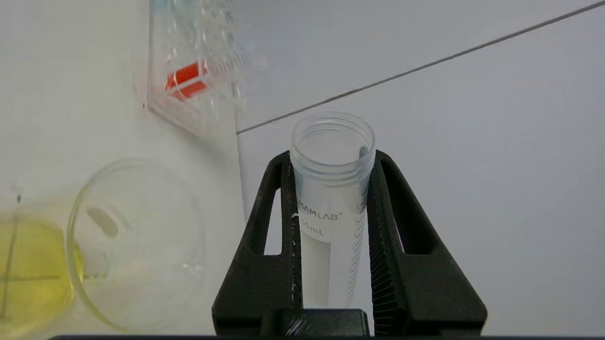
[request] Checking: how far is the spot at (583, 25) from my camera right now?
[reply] About 33.5 centimetres.
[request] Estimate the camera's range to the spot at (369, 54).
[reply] About 43.1 centimetres.
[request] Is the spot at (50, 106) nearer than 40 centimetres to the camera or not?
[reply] Yes.
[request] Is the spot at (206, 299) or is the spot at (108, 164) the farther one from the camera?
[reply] The spot at (206, 299).
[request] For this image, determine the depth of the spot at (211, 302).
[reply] About 32.0 centimetres.
